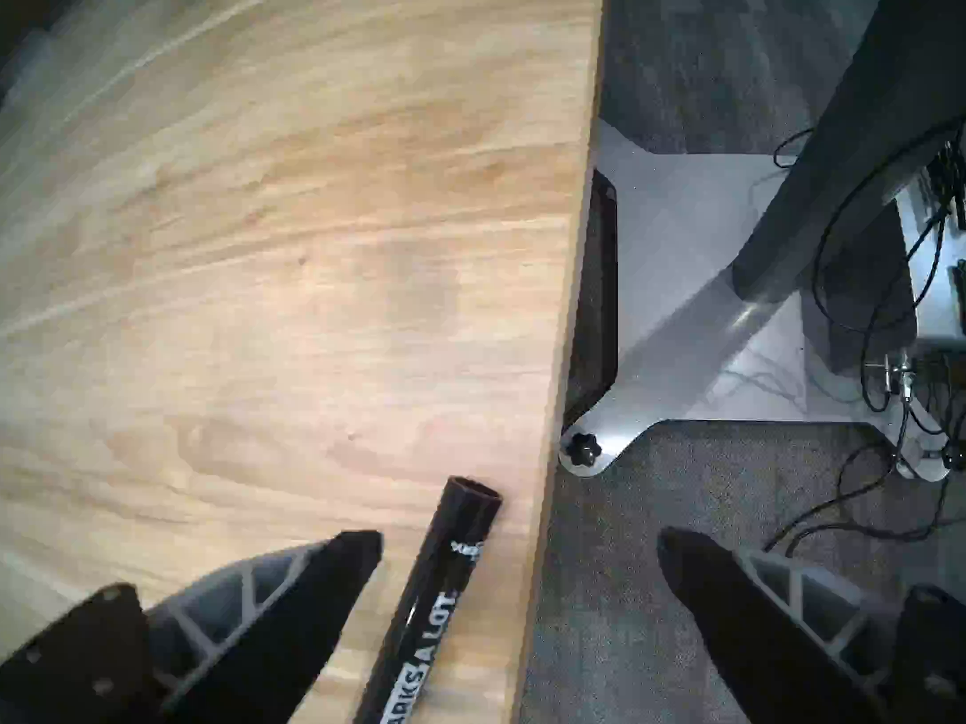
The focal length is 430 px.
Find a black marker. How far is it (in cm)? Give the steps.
Position in the image: (408, 668)
Opposite edges: (377, 658), (428, 679)
Apparent size = sqrt((428 - 377)**2 + (679 - 658)**2) = 55 px
Actual size ~ 1.8 cm
Distance = focal length * actual size / apparent size = 430 * 1.8 / 55 = 14.1 cm
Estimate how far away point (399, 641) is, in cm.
13.1
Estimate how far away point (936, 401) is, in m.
0.716
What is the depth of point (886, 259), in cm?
53.8
